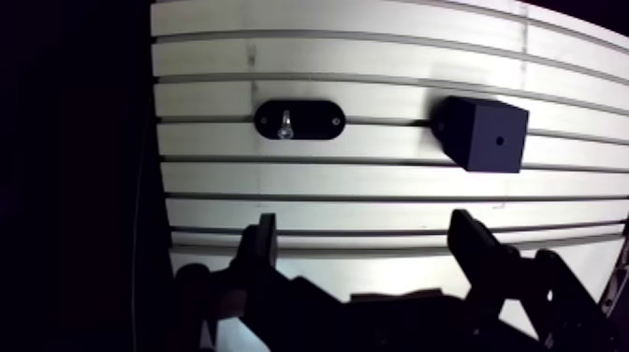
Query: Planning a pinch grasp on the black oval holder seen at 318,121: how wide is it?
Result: The black oval holder seen at 318,121: about 4.6 cm.
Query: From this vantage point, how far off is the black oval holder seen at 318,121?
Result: I'd estimate 40.1 cm.
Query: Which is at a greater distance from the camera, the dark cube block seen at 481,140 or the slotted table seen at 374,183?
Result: The slotted table lies farther out.
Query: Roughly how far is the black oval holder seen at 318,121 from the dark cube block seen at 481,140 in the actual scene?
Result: I'd say 18.3 cm.
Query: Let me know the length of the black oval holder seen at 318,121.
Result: That's around 10.7 cm.
